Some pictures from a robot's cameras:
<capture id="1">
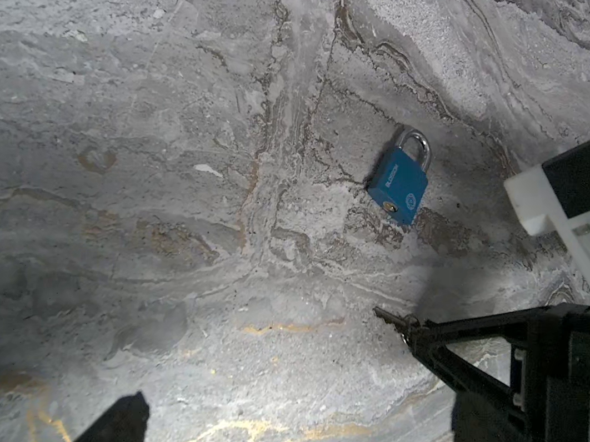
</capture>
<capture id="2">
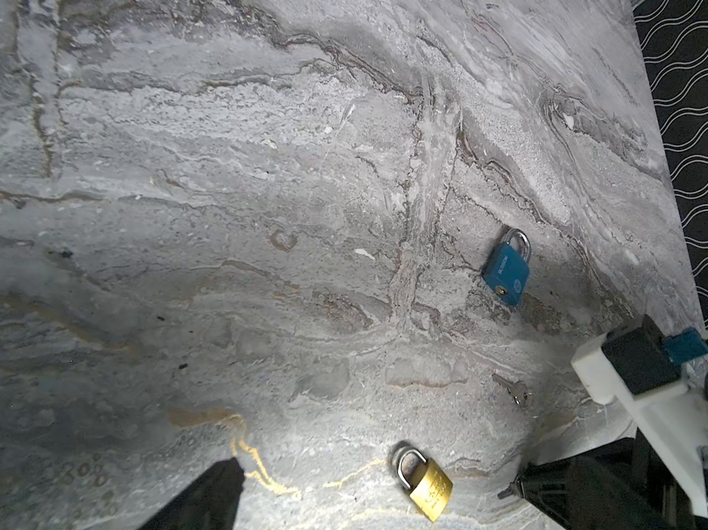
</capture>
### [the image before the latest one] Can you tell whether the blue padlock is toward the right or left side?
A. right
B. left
A

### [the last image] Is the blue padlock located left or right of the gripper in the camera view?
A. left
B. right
B

